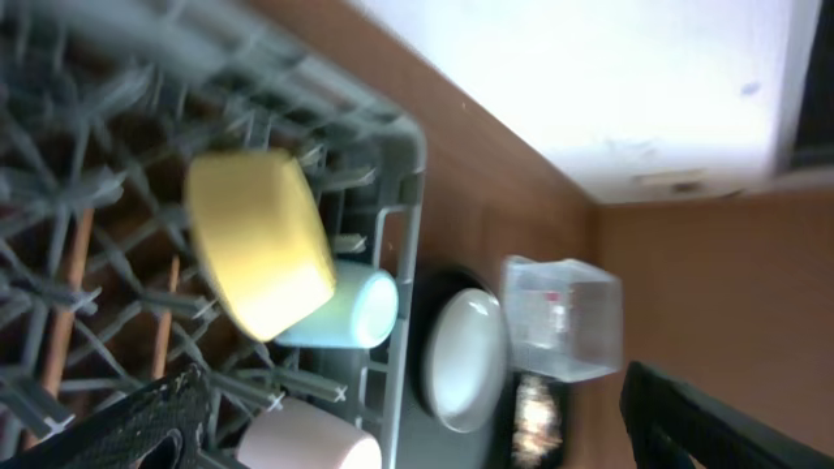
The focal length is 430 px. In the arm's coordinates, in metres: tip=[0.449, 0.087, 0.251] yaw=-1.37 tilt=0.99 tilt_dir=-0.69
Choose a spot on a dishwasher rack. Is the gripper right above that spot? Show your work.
Dishwasher rack: pixel (149, 82)
Going straight down, the gripper lands at: (103, 314)
Error right in the image ≈ 0.014 m
Error up in the image ≈ 0.150 m
Image right, in the arm's axes = (cos(yaw), sin(yaw)) = (cos(-1.37), sin(-1.37)) = (0.199, -0.980)
Image up, in the arm's axes = (-sin(yaw), cos(yaw)) = (0.980, 0.199)
Move = error right × image right + error up × image up = 0.014 × (0.199, -0.980) + 0.150 × (0.980, 0.199) = (0.150, 0.016) m
New position = tip + move = (0.449, 0.087) + (0.150, 0.016) = (0.599, 0.103) m
Distance to move = √(0.150² + 0.016²) = 0.151 m
Lined up (within 0.02 m)? 0.151 ≥ 0.02, so no
